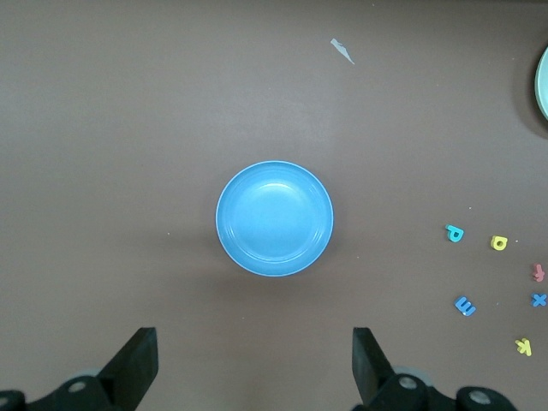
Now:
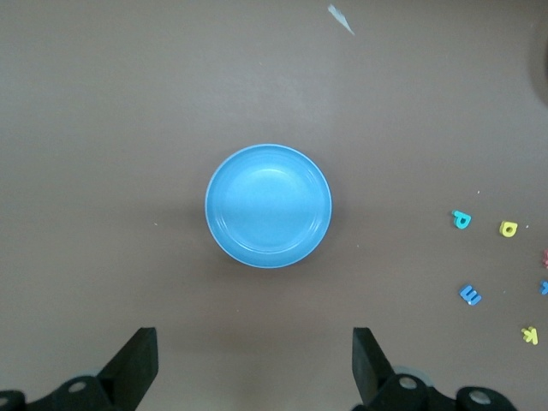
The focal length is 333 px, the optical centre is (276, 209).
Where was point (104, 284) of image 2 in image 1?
[117, 290]
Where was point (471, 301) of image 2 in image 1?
[466, 312]
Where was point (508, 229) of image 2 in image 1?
[498, 243]
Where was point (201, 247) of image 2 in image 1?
[210, 256]
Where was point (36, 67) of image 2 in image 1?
[67, 89]
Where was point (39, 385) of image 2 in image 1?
[49, 389]
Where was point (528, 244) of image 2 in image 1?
[518, 258]
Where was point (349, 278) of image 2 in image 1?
[350, 288]
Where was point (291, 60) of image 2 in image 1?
[297, 85]
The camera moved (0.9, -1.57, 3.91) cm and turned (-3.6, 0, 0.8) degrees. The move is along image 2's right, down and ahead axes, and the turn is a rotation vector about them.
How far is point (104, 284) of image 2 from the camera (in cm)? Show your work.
Match in image 1: (117, 290)
Lens distortion: small
With the camera's turn undone = (117, 290) rotated by (3.6, 0, -0.8) degrees = (120, 270)
Parallax in x = 120 - 104 = 16 px
Pixels from centre = 120 - 276 = -156 px
Depth = (focal length * move right - pixels from centre * move ahead) / parallax = (333 * 0.9 - (-156) * 3.91) / 16 = (299.7 - (-609.96)) / 16 = 909.66 / 16 = 56.9 cm
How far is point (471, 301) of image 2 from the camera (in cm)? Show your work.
Match in image 1: (466, 312)
Lens distortion: small
With the camera's turn undone = (466, 312) rotated by (3.6, 0, -0.8) degrees = (464, 287)
Parallax in y = 287 - 301 = -14 px
Pixels from centre = 287 - 209 = 78 px
Depth = (focal length * move down - pixels from centre * move ahead) / parallax = (333 * (-1.57) - 78 * 3.91) / (-14) = (-522.81 - 304.98) / (-14) = -827.79 / (-14) = 59.1 cm
